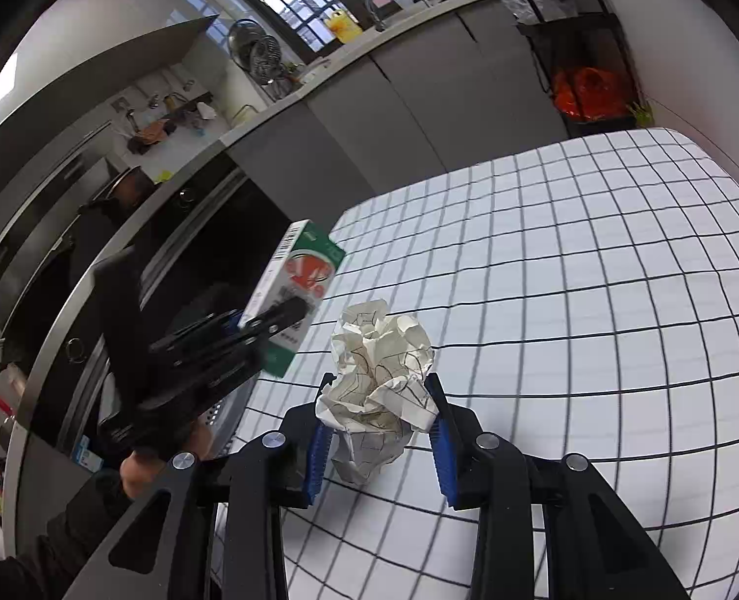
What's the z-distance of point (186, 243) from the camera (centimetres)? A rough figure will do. 65 centimetres
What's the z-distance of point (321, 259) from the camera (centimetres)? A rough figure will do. 25 centimetres
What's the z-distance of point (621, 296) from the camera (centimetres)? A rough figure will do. 18 centimetres
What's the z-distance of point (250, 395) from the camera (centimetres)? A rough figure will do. 41 centimetres
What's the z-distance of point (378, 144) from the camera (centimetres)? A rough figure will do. 115 centimetres
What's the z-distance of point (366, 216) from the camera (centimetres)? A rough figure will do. 55 centimetres
